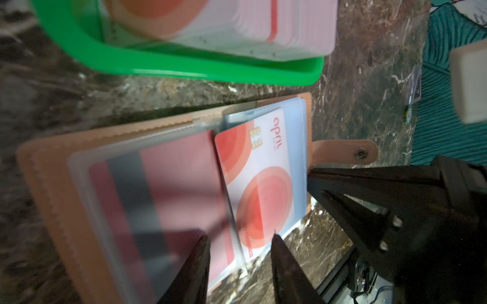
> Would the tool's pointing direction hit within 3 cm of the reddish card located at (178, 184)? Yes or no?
No
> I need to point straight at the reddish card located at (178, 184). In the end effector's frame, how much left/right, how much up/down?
29 mm left, 35 mm up
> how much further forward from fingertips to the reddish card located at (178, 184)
5 mm
